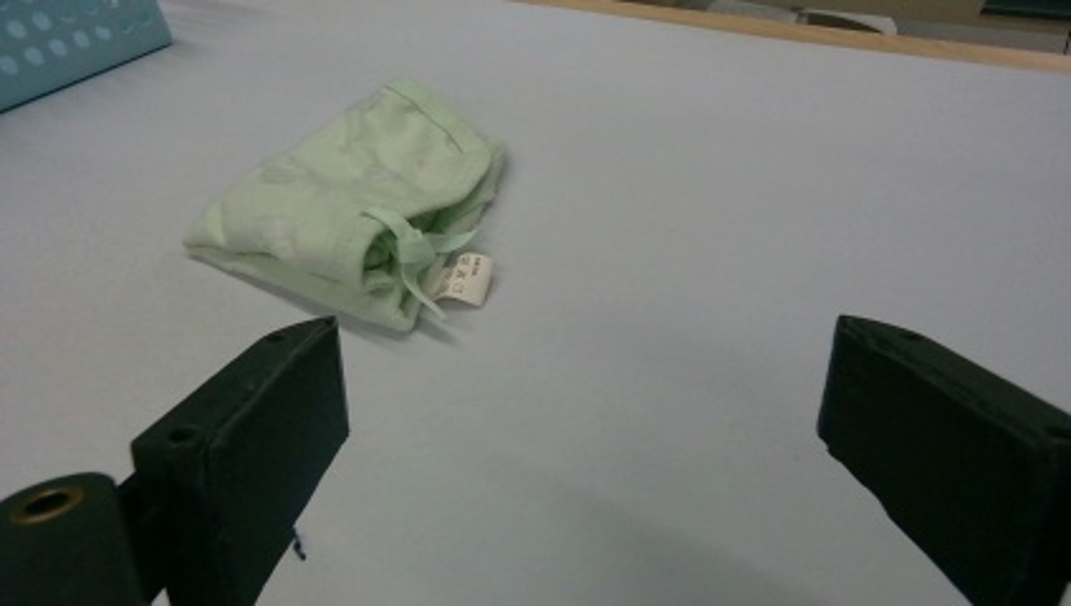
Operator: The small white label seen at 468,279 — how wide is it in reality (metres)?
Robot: 0.016 m.
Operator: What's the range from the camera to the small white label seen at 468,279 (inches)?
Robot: 7.9 in.
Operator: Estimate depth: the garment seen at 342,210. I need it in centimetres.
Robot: 19.0 cm.
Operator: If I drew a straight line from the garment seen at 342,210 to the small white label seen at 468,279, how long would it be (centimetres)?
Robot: 5.0 cm.
